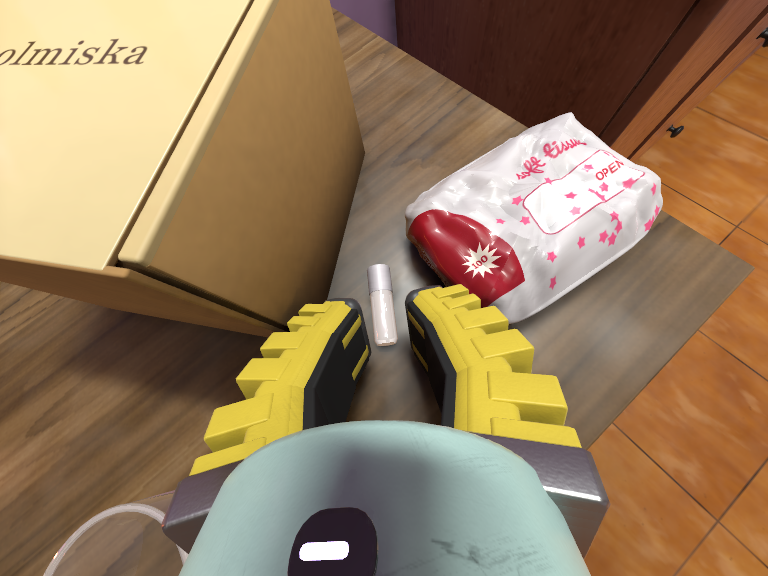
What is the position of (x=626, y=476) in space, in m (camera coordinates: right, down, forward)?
(0.629, 0.489, 0.707)

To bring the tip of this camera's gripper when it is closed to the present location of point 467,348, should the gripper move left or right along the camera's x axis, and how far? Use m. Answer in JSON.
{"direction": "right", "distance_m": 0.023}

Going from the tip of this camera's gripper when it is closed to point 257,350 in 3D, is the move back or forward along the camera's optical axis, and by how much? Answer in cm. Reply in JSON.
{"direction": "forward", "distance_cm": 3.9}

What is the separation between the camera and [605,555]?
662 mm

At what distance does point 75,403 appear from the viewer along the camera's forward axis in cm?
15.9

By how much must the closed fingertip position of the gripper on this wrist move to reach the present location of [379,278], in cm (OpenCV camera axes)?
(-0.4, -2.6, 3.1)

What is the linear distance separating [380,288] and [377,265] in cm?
1.4

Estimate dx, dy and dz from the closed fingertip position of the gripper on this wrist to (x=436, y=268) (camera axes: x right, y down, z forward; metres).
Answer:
(0.024, -0.030, 0.017)

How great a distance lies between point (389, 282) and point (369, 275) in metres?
0.01

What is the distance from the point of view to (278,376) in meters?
0.08

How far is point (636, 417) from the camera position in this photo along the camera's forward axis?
0.75 metres

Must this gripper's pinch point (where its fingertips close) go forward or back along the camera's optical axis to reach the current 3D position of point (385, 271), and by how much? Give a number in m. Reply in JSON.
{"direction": "forward", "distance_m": 0.034}

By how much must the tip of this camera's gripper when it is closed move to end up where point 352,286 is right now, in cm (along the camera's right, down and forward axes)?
(-2.0, -2.2, 4.5)

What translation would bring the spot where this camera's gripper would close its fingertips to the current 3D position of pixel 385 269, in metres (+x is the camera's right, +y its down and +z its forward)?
(-0.001, -0.031, 0.034)

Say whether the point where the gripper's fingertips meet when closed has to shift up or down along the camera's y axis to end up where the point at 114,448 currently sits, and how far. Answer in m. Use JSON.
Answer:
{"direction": "down", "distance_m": 0.066}

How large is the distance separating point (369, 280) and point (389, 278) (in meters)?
0.01

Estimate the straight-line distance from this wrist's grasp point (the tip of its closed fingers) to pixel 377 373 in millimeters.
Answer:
37

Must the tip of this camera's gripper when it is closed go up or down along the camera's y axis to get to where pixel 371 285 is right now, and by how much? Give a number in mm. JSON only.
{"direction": "up", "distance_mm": 22}

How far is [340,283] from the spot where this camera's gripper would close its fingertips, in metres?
0.06

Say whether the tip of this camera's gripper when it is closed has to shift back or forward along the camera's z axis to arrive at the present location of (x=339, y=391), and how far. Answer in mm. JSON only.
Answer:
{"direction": "back", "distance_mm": 21}
